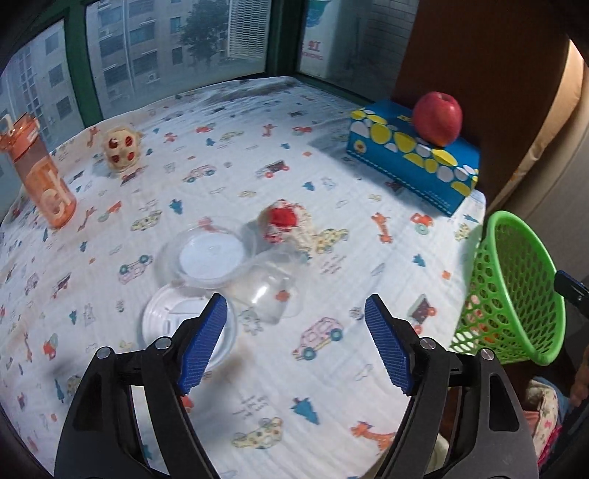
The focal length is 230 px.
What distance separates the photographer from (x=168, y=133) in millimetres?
392

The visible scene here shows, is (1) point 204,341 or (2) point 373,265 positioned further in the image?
(2) point 373,265

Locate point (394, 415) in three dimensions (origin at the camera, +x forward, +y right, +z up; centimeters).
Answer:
(14.9, 9.3, -16.7)

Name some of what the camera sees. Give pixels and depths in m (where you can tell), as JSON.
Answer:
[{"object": "crumpled red-and-white paper wad", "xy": [287, 227], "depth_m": 0.221}, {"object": "orange water bottle", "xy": [41, 173]}, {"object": "small round toy", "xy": [120, 149], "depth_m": 0.275}, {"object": "clear round lid", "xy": [210, 254]}, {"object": "clear plastic cup", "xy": [269, 295]}, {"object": "flat white plastic lid", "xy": [173, 324]}]

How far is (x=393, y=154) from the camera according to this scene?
1.023 ft

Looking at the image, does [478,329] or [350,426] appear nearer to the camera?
[350,426]

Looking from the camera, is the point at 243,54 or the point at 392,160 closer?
the point at 392,160

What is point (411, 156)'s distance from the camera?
0.290 metres

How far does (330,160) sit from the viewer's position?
1.192 feet

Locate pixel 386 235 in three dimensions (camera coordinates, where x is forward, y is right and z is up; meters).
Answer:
(0.278, 0.116, 0.004)

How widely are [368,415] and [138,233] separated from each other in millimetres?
333

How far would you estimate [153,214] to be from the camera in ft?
0.872

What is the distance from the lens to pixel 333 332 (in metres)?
0.203

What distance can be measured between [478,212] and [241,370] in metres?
0.440

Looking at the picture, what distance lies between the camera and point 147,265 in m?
0.223

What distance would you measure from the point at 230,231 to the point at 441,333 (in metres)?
0.273

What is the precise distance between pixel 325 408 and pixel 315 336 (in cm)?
7.2

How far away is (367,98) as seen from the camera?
1.850ft
